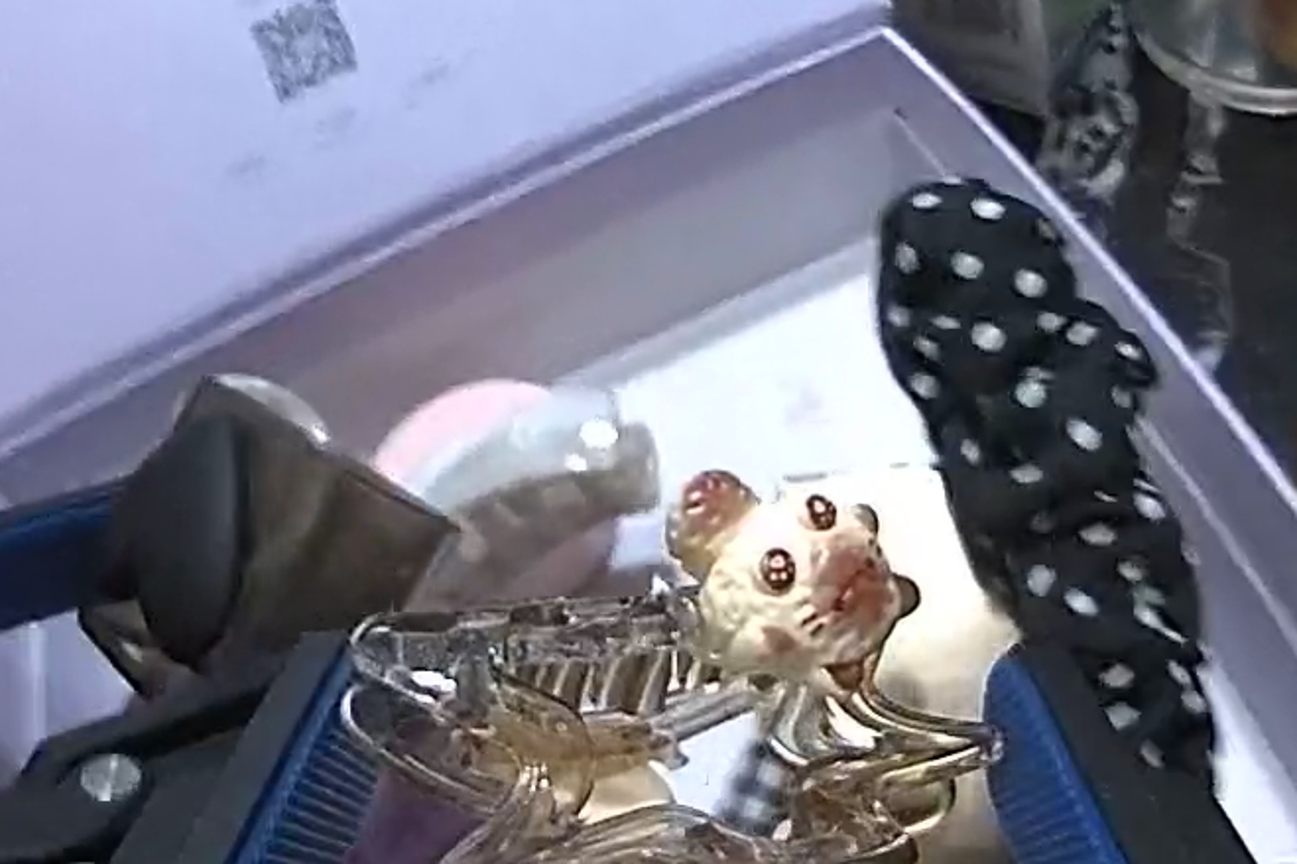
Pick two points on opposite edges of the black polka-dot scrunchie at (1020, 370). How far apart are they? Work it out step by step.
True size ≈ 2.3 cm
Opposite edges: (957, 524), (1137, 450)
Size in pixels = √((1137 − 957)² + (524 − 450)²) = 195 px
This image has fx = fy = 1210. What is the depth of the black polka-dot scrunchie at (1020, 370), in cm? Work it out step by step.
Distance = focal length × true size / size in pixels = 1210 × 2.3 / 195 = 14.3 cm
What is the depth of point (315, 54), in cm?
23.3
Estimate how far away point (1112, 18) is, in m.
0.297
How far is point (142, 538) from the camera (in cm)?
15.2
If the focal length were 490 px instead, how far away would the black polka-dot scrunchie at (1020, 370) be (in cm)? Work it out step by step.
Distance = focal length × true size / size in pixels = 490 × 2.3 / 195 = 5.8 cm
